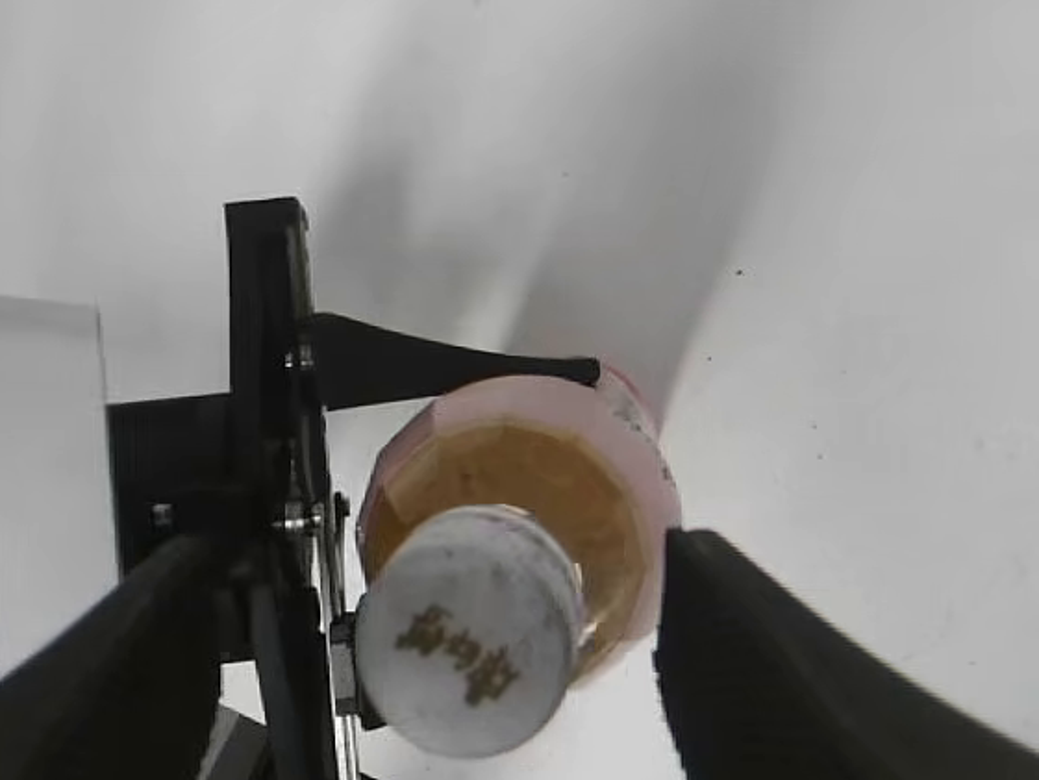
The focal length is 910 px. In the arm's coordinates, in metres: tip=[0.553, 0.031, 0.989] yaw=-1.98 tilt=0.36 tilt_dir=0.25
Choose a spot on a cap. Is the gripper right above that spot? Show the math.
Cap: at (473, 632)
Going straight down, the gripper lands at: (442, 601)
Gap right in the image ≈ 0.005 m
Gap up in the image ≈ -0.002 m
Image right, in the arm's axes = (cos(yaw), sin(yaw)) = (cos(-1.98), sin(-1.98)) = (-0.398, -0.917)
Image up, in the arm's axes = (-sin(yaw), cos(yaw)) = (0.917, -0.398)
Move = gap right * image right + gap up * image up = 0.005 * (-0.398, -0.917) + (-0.002) * (0.917, -0.398) = (-0.004, -0.004) m
Target = tip + move = (0.553, 0.031) + (-0.004, -0.004) = (0.549, 0.027) m
Length of the move = sqrt((-0.004)^2 + (-0.004)^2) = 0.006 m
Lined up (within 0.02 m)? 0.006 < 0.02, so yes
